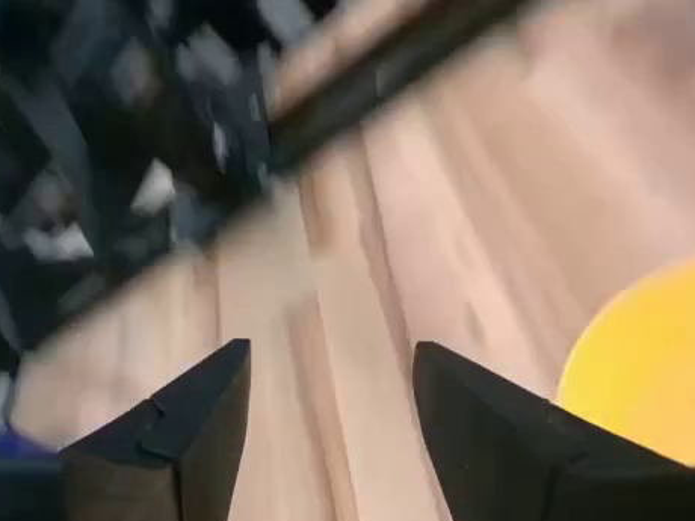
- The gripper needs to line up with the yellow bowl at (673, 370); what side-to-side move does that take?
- 12.5 centimeters to the right, approximately.
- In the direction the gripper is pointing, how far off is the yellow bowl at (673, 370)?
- It's 5.5 centimeters.
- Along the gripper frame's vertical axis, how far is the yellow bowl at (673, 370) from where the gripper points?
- It's 3.8 centimeters down in the gripper's frame.
